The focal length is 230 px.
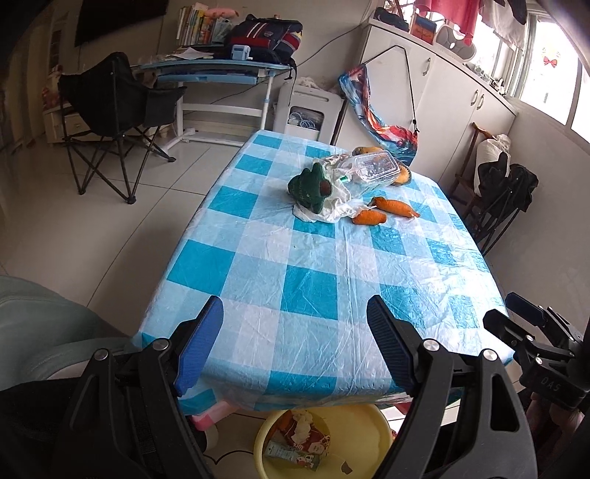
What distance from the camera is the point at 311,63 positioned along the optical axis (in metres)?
1.102

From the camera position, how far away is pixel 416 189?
45.7cm

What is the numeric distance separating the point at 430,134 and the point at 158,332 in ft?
5.088

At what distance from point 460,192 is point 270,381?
64.91 inches

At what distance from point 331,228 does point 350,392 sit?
0.659ft

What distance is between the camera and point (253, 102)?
1.269 meters

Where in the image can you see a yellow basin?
(372, 434)

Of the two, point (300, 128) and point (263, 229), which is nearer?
point (263, 229)

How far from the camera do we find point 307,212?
11.79 inches

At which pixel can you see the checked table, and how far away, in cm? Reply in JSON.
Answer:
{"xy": [257, 279], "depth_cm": 21.6}

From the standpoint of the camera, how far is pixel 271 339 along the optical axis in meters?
0.175

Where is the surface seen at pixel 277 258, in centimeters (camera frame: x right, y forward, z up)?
(-1.7, 24.0, -2.1)

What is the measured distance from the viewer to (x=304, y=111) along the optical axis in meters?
1.162

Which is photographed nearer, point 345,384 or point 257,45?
point 345,384

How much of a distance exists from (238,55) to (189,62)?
248 millimetres

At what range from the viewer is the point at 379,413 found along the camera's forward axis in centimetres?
26.8

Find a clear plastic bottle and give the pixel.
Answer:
[368,171]

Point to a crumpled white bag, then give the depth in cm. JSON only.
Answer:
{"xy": [335, 210], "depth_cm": 30.2}

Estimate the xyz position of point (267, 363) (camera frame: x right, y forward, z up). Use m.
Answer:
(-0.020, 0.159, -0.097)

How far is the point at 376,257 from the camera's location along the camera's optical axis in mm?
275

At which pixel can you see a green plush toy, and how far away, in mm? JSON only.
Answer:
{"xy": [309, 186], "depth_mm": 287}
